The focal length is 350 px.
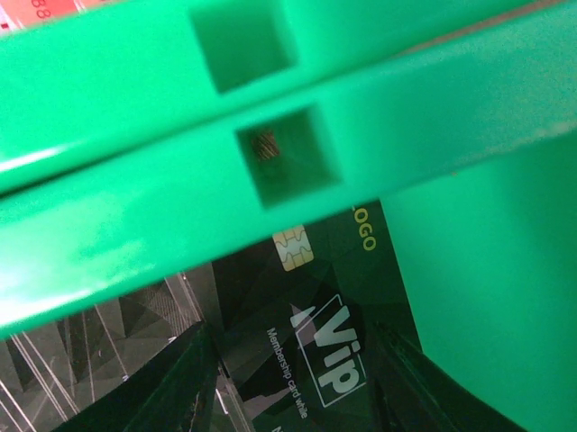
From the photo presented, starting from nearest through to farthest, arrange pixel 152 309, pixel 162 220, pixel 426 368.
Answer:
pixel 162 220 < pixel 426 368 < pixel 152 309

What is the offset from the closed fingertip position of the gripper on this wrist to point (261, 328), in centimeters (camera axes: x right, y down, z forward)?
(-0.9, -0.2, 0.5)

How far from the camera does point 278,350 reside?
10.2cm

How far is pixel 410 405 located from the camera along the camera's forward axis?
6.7 centimetres

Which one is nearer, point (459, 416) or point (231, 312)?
point (459, 416)

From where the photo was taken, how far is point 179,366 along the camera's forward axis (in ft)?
0.226

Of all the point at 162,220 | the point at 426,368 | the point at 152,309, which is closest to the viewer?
the point at 162,220

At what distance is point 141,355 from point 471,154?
0.099 m

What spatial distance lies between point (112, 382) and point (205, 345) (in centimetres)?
3.7

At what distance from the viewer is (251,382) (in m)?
0.103

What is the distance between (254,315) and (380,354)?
0.035 metres

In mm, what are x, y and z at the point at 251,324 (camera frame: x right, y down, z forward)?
(-10, 31, 100)

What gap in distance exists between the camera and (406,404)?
6.9 cm

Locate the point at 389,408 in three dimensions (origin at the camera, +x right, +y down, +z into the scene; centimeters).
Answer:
(2.4, 4.5, 8.1)

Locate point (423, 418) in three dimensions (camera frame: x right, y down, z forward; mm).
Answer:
(24, 35, 61)

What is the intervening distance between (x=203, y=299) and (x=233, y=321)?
0.011 meters

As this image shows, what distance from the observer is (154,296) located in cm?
9.7

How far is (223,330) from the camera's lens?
0.099 meters

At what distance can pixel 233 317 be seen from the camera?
99 mm

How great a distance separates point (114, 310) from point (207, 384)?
33 millimetres

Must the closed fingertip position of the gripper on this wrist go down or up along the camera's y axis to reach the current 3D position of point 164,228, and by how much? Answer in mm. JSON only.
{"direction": "up", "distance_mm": 33}

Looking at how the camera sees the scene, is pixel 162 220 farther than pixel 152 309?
No

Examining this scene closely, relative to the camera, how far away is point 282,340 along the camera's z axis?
102mm

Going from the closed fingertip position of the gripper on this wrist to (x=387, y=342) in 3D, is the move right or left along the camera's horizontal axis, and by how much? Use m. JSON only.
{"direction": "right", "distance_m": 0.022}

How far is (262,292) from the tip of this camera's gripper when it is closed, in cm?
1.6

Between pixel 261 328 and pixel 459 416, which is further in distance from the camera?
pixel 261 328

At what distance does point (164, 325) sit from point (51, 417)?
43 millimetres
